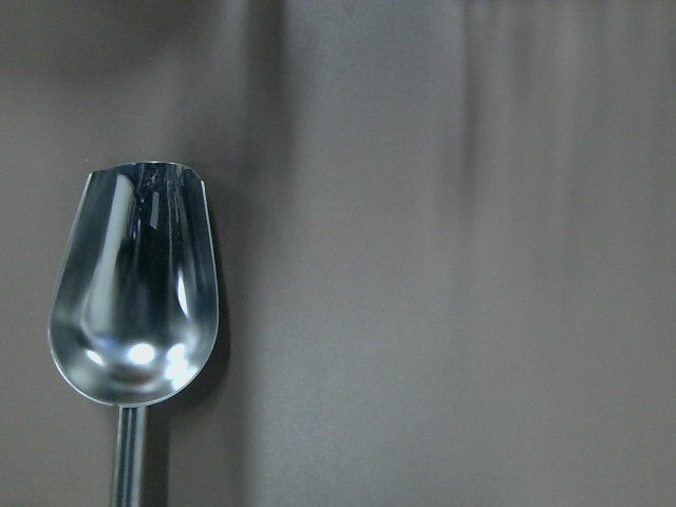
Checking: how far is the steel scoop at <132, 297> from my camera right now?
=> 291 mm
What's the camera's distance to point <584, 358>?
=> 339 mm
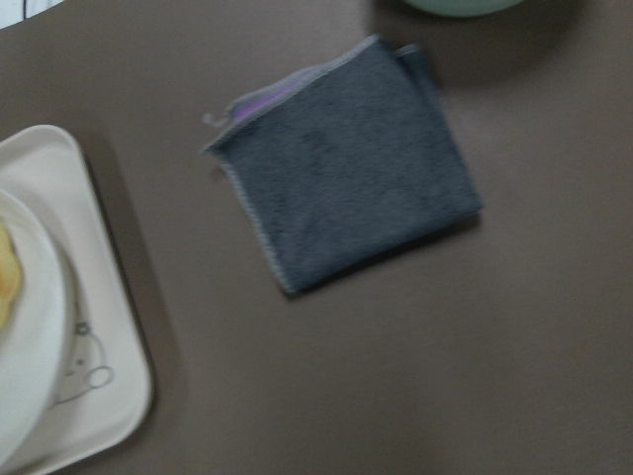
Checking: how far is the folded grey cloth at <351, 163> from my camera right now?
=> 278 mm
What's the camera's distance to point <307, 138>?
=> 288 mm
